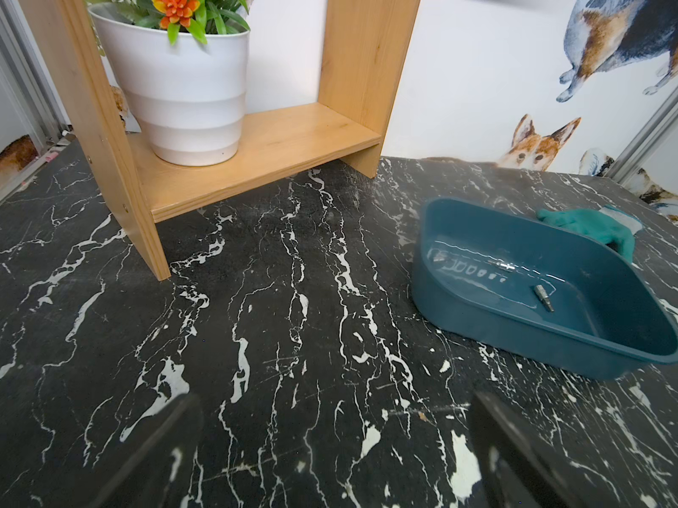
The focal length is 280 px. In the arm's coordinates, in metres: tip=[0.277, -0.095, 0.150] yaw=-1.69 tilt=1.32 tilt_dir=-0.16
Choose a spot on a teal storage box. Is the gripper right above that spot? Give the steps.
Teal storage box: at (488, 255)
Where the gripper would land: (301, 496)
Offset right in the image ≈ 0.229 m
Offset up in the image ≈ 0.244 m
Image right, in the arm's axes = (cos(yaw), sin(yaw)) = (cos(-1.69), sin(-1.69)) = (-0.119, -0.993)
Image up, in the arm's axes = (-sin(yaw), cos(yaw)) = (0.993, -0.119)
Move = offset right × image right + offset up × image up = 0.229 × (-0.119, -0.993) + 0.244 × (0.993, -0.119) = (0.215, -0.256) m
Target = tip + move = (0.277, -0.095) + (0.215, -0.256) = (0.492, -0.351) m
Length of the move = √(0.215² + (-0.256)²) = 0.334 m
Lined up (within 0.02 m)? 0.334 ≥ 0.02, so no
